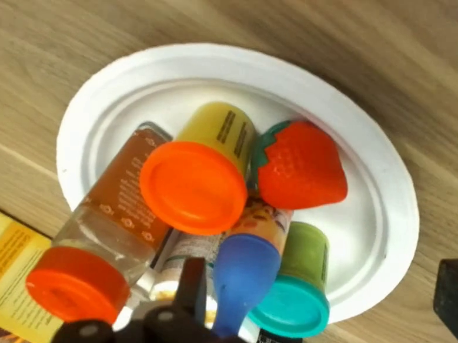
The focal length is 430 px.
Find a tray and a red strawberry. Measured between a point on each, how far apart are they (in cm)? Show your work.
Tray: pixel (395, 175), depth ≈ 20.9 cm
Red strawberry: pixel (303, 167), depth ≈ 20.3 cm
Offset across the image ≈ 4.6 cm
Depth offset = 20.9 − 20.3 = 0.6 cm
Total distance = √(offset across the image² + depth offset²) = √(4.6² + 0.6²) = 4.6 cm
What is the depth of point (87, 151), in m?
0.262
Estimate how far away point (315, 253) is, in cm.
24.8
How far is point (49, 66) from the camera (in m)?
0.242
